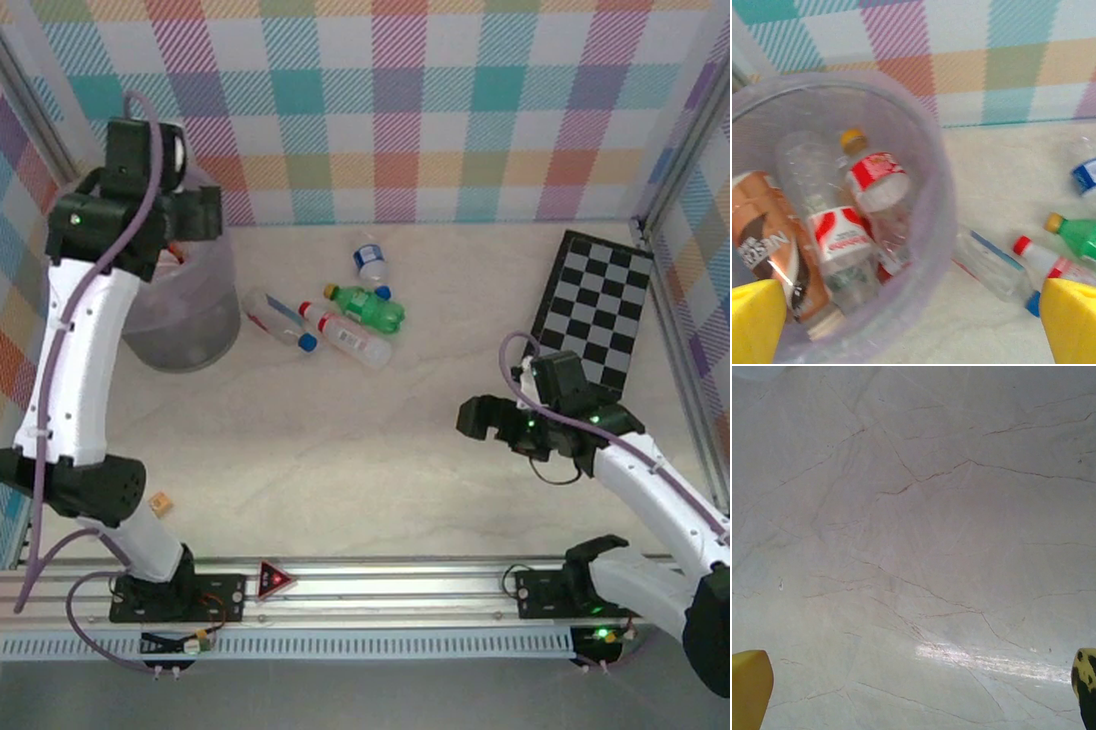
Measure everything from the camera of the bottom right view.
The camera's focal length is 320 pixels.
**Question:** To get my fingers lined up with the pale glare at pixel x=984, y=659, which way and how far do I move sideways?
a) right 4 cm
b) left 4 cm
**Answer:** a

**Question:** How far ahead, along the approach direction, is the pale glare at pixel x=984, y=659 from the gripper fingers?
a) 5 cm
b) 7 cm
c) 10 cm
d) 14 cm
**Answer:** b

